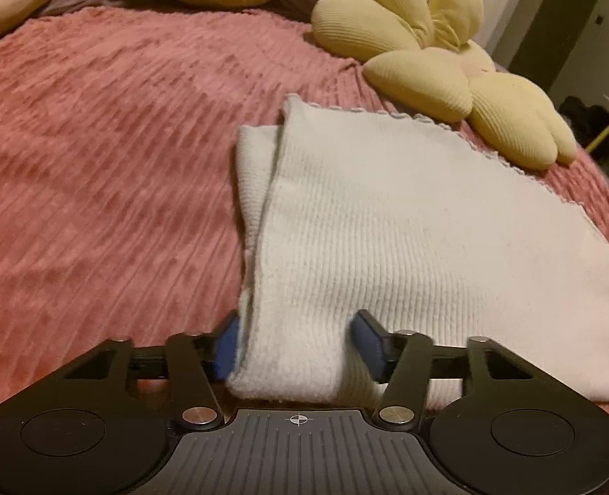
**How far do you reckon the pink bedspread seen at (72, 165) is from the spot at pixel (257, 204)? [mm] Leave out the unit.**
151

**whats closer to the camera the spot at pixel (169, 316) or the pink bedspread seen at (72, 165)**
spot at pixel (169, 316)

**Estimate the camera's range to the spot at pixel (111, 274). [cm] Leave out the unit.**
16

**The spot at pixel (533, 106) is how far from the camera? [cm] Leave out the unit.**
44

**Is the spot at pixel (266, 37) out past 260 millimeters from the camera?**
Yep

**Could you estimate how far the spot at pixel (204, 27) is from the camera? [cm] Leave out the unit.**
42

